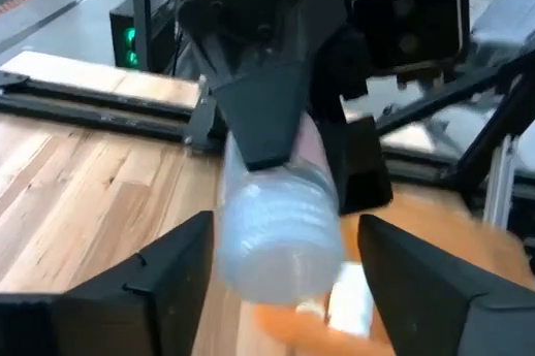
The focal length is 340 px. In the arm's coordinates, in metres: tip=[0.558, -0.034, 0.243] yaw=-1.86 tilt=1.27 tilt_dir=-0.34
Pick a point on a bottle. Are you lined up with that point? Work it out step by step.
Bottle: at (280, 249)
Going straight down, the gripper lands at: (291, 231)
Gap right in the picture ~ -0.007 m
Gap up in the picture ~ -0.019 m
Picture right, in the arm's axes = (cos(yaw), sin(yaw)) = (cos(-1.86), sin(-1.86)) = (-0.285, -0.958)
Picture up, in the arm's axes = (-sin(yaw), cos(yaw)) = (0.958, -0.285)
Move = gap right * picture right + gap up * picture up = -0.007 * (-0.285, -0.958) + (-0.019) * (0.958, -0.285) = (-0.016, 0.012) m
Target = tip + move = (0.558, -0.034) + (-0.016, 0.012) = (0.542, -0.022) m
Length of the move = sqrt((-0.016)**2 + 0.012**2) = 0.02000 m
Lined up (within 0.02 m)? 0.02000 >= 0.02, so no
